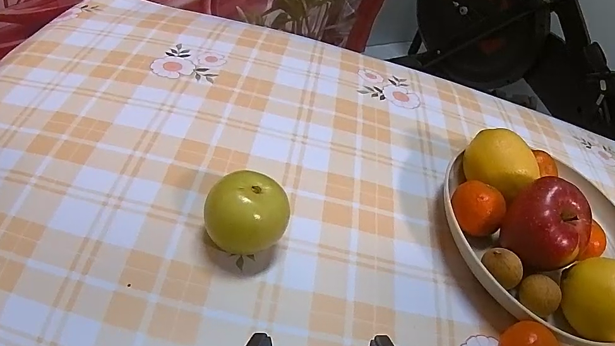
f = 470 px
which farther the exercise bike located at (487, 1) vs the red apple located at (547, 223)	exercise bike
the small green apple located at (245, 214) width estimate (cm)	4.6
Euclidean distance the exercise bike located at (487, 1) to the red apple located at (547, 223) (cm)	122.7
